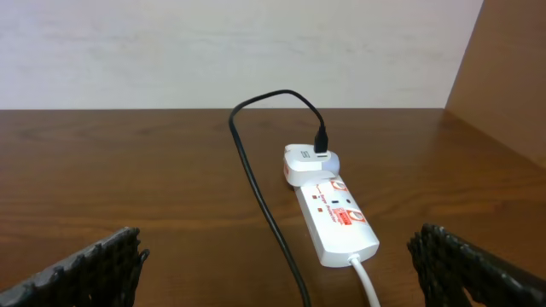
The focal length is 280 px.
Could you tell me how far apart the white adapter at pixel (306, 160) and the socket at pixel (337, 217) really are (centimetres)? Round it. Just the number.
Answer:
8
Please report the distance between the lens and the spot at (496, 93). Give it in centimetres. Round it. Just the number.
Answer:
56
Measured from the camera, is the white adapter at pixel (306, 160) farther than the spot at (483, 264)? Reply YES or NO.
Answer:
YES
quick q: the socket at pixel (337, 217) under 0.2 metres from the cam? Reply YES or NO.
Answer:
NO
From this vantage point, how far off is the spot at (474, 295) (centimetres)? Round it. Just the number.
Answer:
7
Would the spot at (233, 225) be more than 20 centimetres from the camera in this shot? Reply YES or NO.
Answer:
YES
